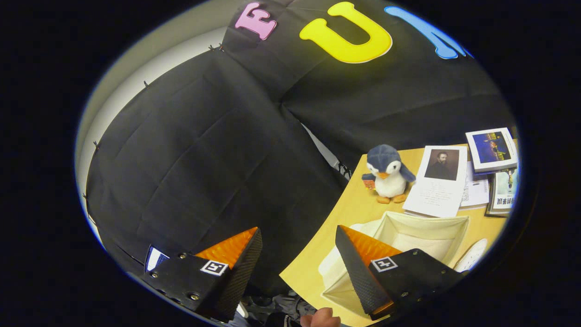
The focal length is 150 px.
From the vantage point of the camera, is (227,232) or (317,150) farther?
(317,150)

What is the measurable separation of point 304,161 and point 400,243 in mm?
825

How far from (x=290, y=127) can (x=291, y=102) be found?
0.197m

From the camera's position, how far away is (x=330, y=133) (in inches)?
36.64

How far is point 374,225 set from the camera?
0.423 metres

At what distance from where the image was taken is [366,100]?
0.585 metres

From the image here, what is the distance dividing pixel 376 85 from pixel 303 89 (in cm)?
43.0

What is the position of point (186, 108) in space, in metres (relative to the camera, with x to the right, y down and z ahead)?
(-0.670, -0.412, 0.756)

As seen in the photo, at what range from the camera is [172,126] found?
71.9cm

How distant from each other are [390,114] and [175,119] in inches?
47.11

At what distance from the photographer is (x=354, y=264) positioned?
0.080 m

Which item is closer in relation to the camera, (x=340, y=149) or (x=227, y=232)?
(x=227, y=232)

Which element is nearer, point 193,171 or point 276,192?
point 193,171

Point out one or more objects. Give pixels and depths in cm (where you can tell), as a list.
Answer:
- storage box (423, 233)
- yellow-tan table (349, 207): 59.8 cm
- plush penguin (388, 173): 36.3 cm

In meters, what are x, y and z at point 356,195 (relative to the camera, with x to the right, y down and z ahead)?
(0.292, 0.163, 0.619)

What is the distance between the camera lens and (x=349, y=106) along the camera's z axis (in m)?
0.682

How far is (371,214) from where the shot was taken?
478mm

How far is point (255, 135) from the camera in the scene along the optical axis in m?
0.931
